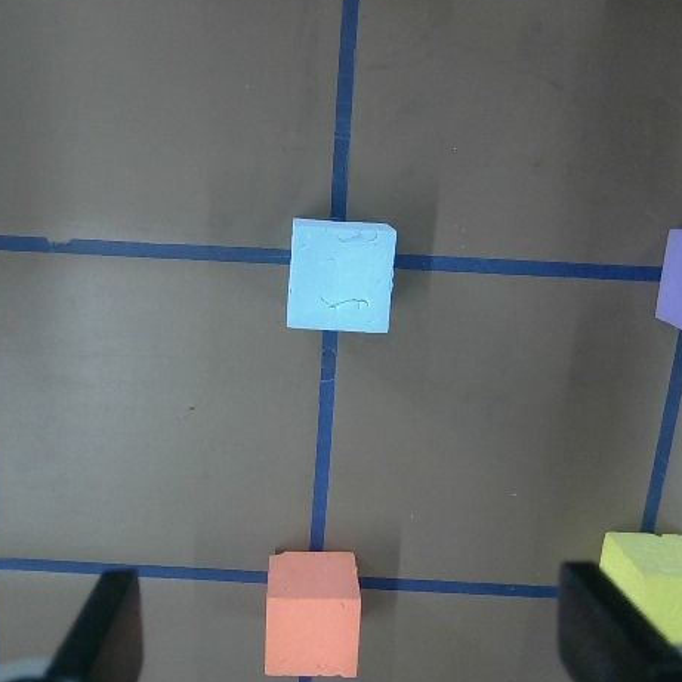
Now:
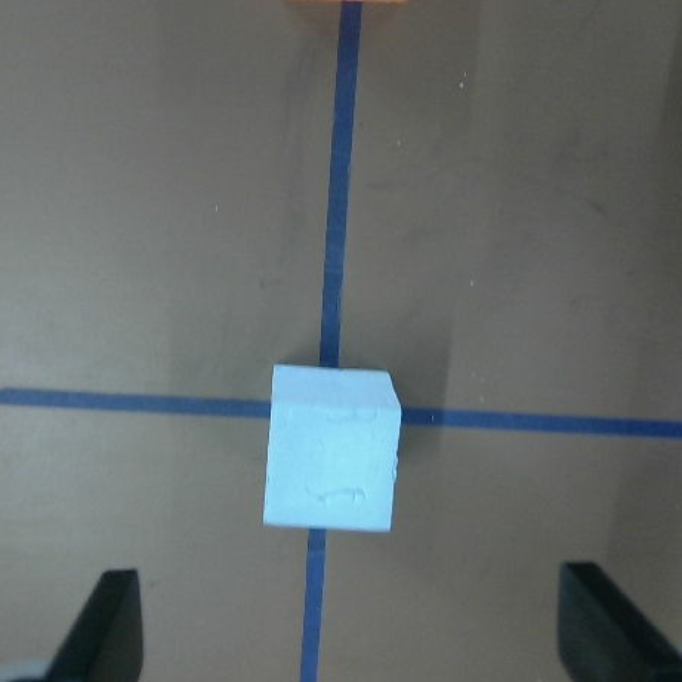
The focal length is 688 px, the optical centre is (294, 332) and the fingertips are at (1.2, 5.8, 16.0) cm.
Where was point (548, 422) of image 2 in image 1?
[518, 266]
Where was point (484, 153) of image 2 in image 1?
[463, 39]
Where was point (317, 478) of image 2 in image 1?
[329, 290]
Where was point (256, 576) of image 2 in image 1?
[278, 399]
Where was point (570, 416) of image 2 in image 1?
[536, 261]
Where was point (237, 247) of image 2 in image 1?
[264, 119]
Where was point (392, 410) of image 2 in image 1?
[389, 232]
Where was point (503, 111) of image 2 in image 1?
[478, 5]
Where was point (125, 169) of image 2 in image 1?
[173, 55]
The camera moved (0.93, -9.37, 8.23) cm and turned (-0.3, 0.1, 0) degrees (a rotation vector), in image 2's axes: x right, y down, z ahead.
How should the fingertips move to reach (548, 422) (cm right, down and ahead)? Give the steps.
Same point in image 1: (518, 266)
Lens distortion: small
With the camera's turn undone = (518, 266) rotated by (0.3, -0.1, 0) degrees = (517, 262)
Shift in y = 262 - 422 = -160 px
Pixels from centre = 262 - 332 = -70 px
Depth = (focal length * move down - pixels from centre * move ahead) / shift = (688 * (-9.37) - (-70) * 8.23) / (-160) = (-6446.56 - (-576.1)) / (-160) = -5870.46 / (-160) = 36.7 cm
Right of the camera = (x - centre x) * depth / focal length = (548 - 294) * 36.7 / 688 = 13.5 cm
Down from the camera = (y - centre y) * depth / focal length = (422 - 332) * 36.7 / 688 = 4.8 cm
From the fingertips = (right, down, depth) - fingertips = (13.5, 4.8, 36.7) - (1.2, 5.8, 16.0) = (12.3, -1.0, 20.7) cm
Between the fingers? no
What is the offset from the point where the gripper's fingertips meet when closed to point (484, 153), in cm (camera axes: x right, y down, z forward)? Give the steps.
Same point in image 1: (463, 39)
Lens distortion: small
With the camera's turn undone = (463, 39) rotated by (0.3, -0.1, 0) degrees = (462, 35)
Shift in y = 35 - 153 = -118 px
Pixels from centre = 35 - 332 = -297 px
Depth = (focal length * move down - pixels from centre * move ahead) / shift = (688 * (-9.37) - (-297) * 8.23) / (-118) = (-6446.56 - (-2444.31)) / (-118) = -4002.25 / (-118) = 33.9 cm
Right of the camera = (x - centre x) * depth / focal length = (484 - 294) * 33.9 / 688 = 9.4 cm
Down from the camera = (y - centre y) * depth / focal length = (153 - 332) * 33.9 / 688 = -8.8 cm
From the fingertips = (right, down, depth) - fingertips = (9.4, -8.8, 33.9) - (1.2, 5.8, 16.0) = (8.2, -14.6, 17.9) cm
Between the fingers? no
